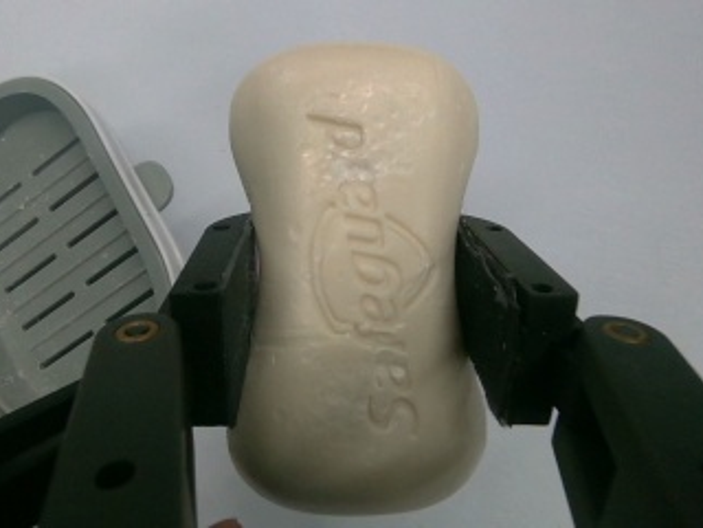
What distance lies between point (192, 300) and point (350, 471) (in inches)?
1.45

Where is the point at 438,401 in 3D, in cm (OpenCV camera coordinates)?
(1.4, 2.3, 7.9)

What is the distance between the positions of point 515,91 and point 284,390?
208mm

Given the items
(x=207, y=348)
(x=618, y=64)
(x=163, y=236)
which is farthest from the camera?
(x=618, y=64)

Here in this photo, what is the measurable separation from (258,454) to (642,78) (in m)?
0.259

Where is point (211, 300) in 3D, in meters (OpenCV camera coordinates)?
(-0.020, 0.005, 0.067)

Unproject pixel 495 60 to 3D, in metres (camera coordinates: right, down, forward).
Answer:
(0.070, -0.099, 0.237)

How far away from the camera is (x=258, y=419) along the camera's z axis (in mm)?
78

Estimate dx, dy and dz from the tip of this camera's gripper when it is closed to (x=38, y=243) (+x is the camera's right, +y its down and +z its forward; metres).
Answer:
(-0.115, -0.003, 0.062)

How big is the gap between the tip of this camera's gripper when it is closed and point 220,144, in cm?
13.2

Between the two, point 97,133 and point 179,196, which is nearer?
point 97,133

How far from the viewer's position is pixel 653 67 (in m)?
0.244

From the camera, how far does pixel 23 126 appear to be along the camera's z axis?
17.4 cm

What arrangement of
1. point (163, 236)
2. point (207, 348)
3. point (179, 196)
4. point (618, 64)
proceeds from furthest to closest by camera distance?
1. point (618, 64)
2. point (179, 196)
3. point (163, 236)
4. point (207, 348)

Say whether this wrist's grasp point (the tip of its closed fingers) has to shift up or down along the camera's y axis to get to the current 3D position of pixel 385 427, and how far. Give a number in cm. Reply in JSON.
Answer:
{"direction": "down", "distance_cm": 3.1}

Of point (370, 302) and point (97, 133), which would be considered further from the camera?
point (97, 133)

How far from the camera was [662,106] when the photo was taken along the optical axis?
240 millimetres

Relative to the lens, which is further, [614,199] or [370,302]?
[614,199]

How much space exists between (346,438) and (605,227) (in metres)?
0.194

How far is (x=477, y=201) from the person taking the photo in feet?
0.724

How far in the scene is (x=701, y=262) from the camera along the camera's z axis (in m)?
0.225

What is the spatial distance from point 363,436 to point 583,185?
19.5cm

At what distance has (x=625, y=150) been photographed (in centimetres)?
23.3

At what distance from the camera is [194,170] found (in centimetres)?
21.2

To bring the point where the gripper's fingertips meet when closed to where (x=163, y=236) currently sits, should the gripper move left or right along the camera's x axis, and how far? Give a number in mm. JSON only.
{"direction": "left", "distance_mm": 61}

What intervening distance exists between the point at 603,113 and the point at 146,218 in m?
0.214

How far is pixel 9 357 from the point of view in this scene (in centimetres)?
16.7
